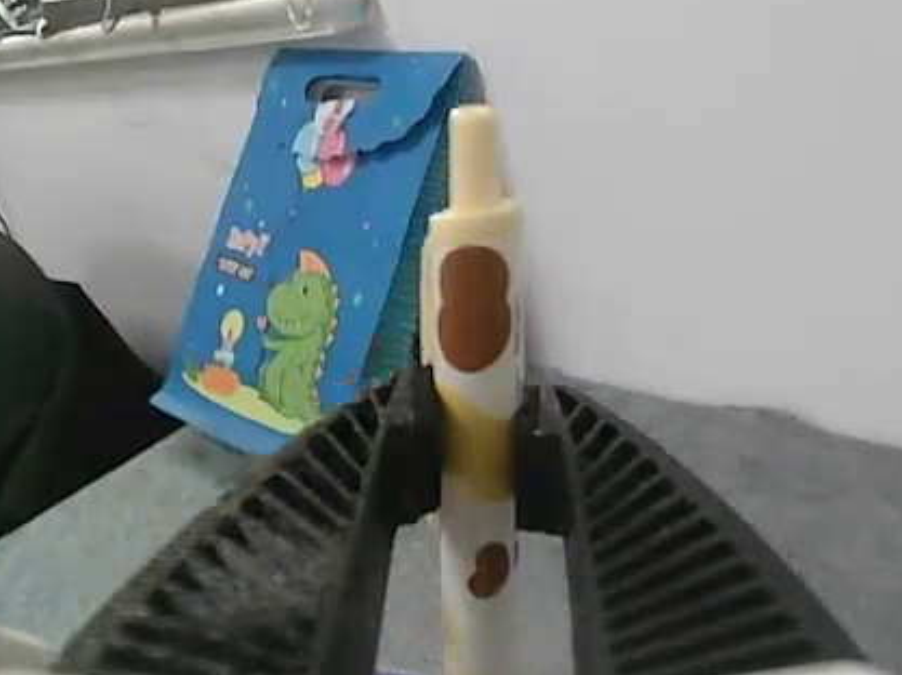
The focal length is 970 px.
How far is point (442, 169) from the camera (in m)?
0.57
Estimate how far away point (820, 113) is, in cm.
45.9
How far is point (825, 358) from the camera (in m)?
0.51
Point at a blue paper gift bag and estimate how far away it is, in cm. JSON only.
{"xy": [303, 299], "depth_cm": 60.5}
